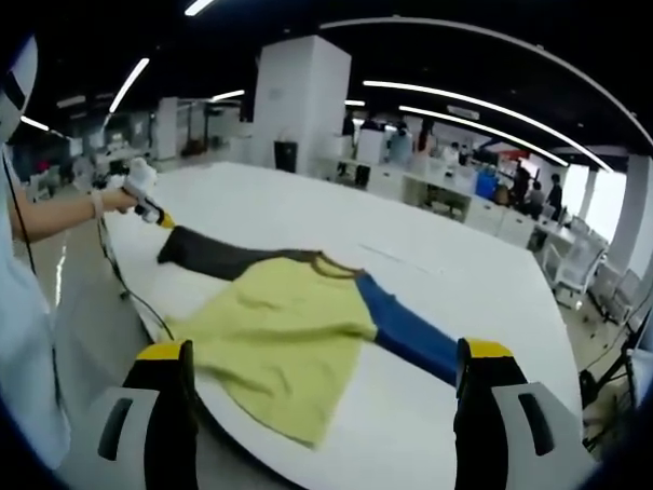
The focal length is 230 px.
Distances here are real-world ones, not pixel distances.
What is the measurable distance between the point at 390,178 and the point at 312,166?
1.21m

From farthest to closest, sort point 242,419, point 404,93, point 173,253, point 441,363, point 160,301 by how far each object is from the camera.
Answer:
point 404,93 → point 173,253 → point 160,301 → point 441,363 → point 242,419

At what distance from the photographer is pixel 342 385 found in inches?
10.94

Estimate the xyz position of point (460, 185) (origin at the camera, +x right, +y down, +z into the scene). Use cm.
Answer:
(145.6, -64.6, 212.3)

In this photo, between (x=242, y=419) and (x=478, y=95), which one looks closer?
(x=242, y=419)

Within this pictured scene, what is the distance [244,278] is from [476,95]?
5.41 meters

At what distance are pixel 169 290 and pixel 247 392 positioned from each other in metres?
0.28

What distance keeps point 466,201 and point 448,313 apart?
225.4 cm

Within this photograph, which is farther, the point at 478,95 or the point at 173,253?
the point at 478,95

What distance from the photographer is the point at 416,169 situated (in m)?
2.47

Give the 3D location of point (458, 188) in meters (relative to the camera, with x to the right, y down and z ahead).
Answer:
(1.415, -0.604, 2.115)

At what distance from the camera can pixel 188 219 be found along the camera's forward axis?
0.70 metres

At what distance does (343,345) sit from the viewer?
13.56 inches

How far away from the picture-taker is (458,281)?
0.55 m

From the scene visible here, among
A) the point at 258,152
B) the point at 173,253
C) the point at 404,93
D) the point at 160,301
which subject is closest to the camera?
the point at 160,301

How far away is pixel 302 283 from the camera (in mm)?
480

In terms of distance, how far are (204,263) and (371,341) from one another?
1.334 feet

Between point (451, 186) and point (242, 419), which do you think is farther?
point (451, 186)

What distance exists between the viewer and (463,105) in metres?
4.39

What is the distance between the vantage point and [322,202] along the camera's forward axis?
101.0cm

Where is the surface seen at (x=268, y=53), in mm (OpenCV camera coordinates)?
(-872, -2894, 2471)

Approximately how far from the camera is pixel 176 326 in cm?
31.1

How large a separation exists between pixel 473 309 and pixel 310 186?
1.03m
